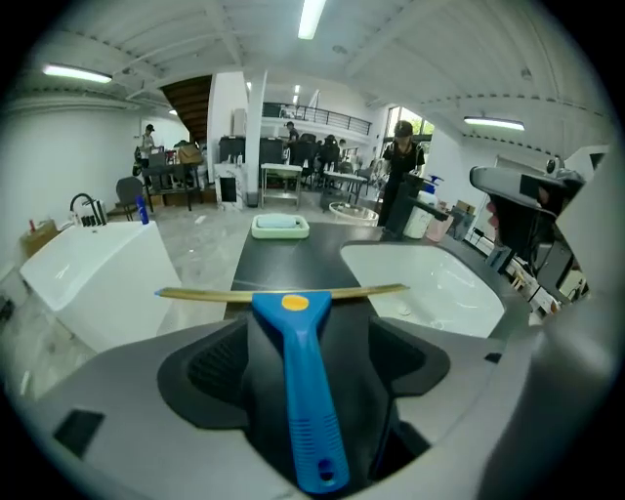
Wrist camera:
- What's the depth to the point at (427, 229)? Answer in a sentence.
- The distance from the camera to the point at (427, 229) is 48.7cm.
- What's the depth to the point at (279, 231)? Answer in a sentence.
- The distance from the camera to the point at (279, 231) is 32.8cm.
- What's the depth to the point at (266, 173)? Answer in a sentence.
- The distance from the camera to the point at (266, 173) is 279.0cm.
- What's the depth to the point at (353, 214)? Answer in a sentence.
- The distance from the camera to the point at (353, 214) is 187.3cm.
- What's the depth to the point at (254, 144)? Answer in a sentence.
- The distance from the camera to the point at (254, 144) is 250.3cm.
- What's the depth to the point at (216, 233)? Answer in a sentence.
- The distance from the camera to the point at (216, 233) is 190.5cm.
